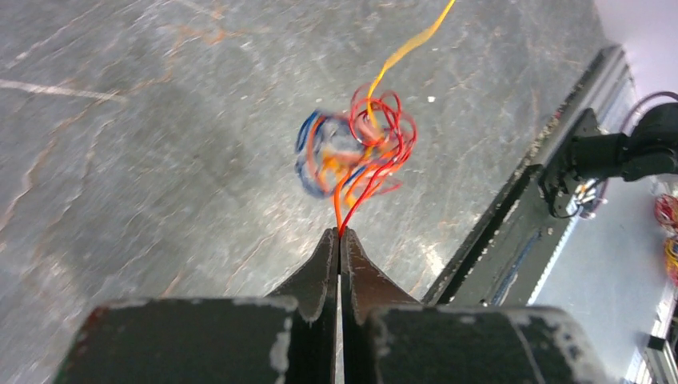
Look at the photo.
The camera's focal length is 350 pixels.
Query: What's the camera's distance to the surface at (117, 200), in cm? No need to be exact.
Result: Close to 21 centimetres.
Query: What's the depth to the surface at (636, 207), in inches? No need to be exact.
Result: The camera is 26 inches from the surface at (636, 207).
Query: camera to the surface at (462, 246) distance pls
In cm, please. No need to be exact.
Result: Around 39 centimetres.
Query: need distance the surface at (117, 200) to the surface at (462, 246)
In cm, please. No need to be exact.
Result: That's roughly 33 centimetres.
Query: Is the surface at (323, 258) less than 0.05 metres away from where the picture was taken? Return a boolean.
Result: false
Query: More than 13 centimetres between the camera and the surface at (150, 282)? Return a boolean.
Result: true
